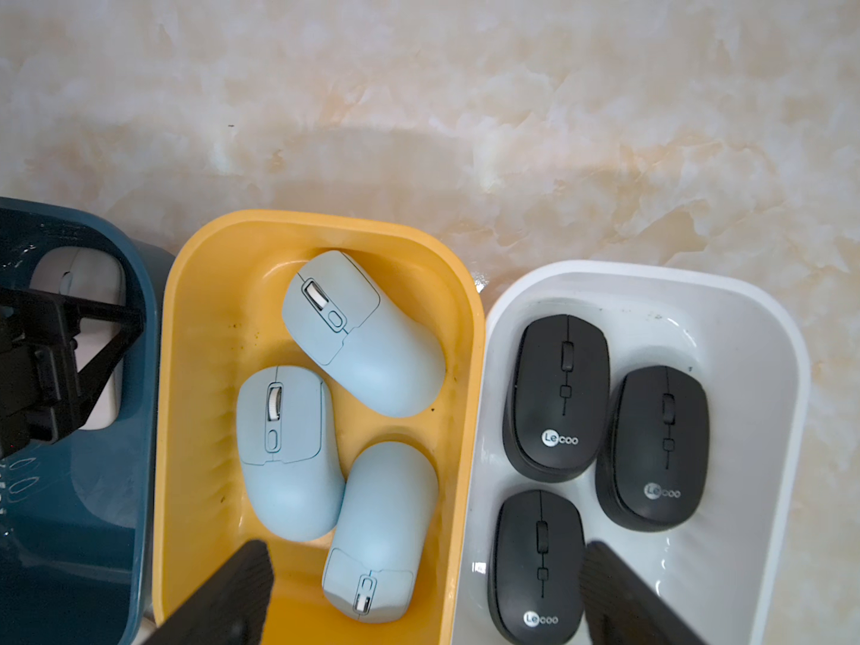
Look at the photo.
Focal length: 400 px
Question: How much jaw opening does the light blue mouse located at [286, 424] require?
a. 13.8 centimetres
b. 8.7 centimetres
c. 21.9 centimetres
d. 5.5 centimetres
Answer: d

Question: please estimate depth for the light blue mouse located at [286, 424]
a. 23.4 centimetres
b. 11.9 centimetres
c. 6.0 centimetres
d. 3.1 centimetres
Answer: a

